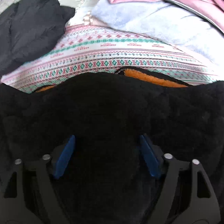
> Tell me the distance from the viewpoint to the black fleece garment at [111, 103]. Roughly is fine. Say it as you would aloud.
Twelve centimetres.
> Tell me the distance from the viewpoint to pixel [62, 38]. Roughly is fine. Say it as you would aloud.
Twenty-four centimetres.
> Tell me the distance from the viewpoint to the patterned bedspread at [93, 57]. Roughly is fine. Say it as you would aloud.
Twenty-one centimetres.
> Tell me the distance from the viewpoint to pixel [73, 121]. Roughly is fine. Say it as you would aloud.
Twelve centimetres.
> Tell me the distance from the viewpoint to pixel [22, 78]. Roughly is fine. Say it as you would aloud.
Twenty-one centimetres.
